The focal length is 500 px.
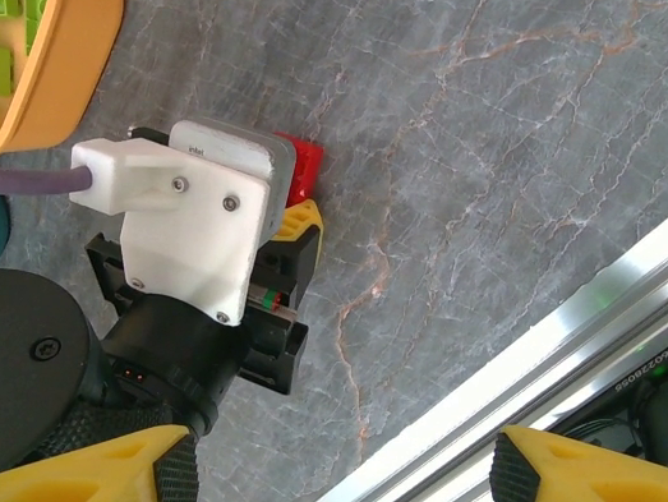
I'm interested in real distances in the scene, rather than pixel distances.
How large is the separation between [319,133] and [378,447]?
0.200 m

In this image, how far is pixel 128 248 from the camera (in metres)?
0.196

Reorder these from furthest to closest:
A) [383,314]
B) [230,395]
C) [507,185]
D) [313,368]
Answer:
1. [230,395]
2. [313,368]
3. [383,314]
4. [507,185]

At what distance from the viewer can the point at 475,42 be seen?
0.842ft

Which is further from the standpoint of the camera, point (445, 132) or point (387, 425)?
point (387, 425)

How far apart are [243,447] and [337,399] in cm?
8.7

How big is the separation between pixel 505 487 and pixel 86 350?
94mm

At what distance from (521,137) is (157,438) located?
23.5cm

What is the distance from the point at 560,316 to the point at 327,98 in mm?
177

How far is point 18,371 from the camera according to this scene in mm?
110

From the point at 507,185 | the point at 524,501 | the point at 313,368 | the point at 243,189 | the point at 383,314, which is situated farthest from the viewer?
the point at 313,368

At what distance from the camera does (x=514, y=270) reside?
27.1 cm

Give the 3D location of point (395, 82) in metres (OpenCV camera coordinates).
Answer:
(0.034, -0.092, 0.273)

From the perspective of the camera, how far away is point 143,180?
0.167 meters

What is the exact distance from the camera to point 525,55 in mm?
250

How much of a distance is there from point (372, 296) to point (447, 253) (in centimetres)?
5.2

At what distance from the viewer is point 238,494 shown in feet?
1.192

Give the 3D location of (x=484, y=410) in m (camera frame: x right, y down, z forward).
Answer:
(0.089, 0.094, 0.291)

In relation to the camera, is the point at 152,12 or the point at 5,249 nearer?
the point at 152,12

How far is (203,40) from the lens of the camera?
30.5 cm

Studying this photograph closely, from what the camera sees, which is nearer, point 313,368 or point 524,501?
point 524,501

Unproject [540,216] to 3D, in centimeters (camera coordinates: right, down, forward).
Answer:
(10.9, -1.8, 26.2)

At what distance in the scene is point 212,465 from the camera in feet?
1.199
